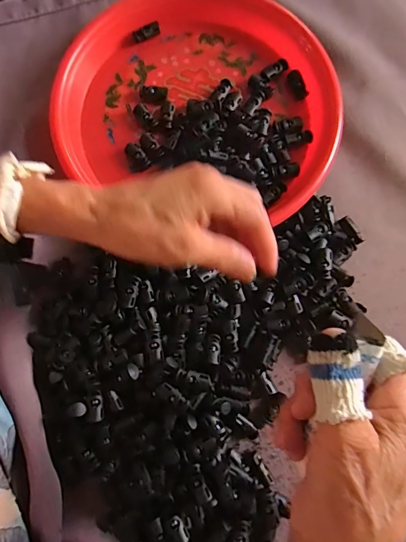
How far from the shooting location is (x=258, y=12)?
1.266ft

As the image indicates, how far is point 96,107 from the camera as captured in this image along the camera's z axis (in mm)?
381

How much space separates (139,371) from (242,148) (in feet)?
0.710

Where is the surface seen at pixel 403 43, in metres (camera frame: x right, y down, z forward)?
(0.196, -0.224, 0.407)

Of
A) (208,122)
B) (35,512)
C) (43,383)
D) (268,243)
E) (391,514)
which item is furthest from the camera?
(208,122)

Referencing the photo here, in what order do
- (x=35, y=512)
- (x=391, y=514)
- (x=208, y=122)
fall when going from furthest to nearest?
(x=208, y=122) > (x=35, y=512) > (x=391, y=514)

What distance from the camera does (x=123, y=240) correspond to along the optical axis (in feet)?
0.779

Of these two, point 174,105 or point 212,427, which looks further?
point 174,105

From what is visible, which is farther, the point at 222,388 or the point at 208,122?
the point at 208,122

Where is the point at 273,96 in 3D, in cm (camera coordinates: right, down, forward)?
(6.8, -16.9, 39.5)

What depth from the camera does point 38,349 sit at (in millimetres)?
330

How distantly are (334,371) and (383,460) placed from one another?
43 millimetres

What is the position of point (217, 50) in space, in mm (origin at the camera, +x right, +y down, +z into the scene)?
(13, -221, 406)

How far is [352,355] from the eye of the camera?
203mm

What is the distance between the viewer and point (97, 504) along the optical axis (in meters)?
0.320

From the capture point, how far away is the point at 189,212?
0.240 m

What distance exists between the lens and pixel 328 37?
401mm

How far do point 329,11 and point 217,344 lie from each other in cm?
34.4

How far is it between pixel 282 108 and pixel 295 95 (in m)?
0.019

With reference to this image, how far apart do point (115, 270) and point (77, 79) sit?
0.184m

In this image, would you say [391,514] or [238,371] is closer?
[391,514]

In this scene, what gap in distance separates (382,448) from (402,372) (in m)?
0.042

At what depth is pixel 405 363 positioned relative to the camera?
215 millimetres
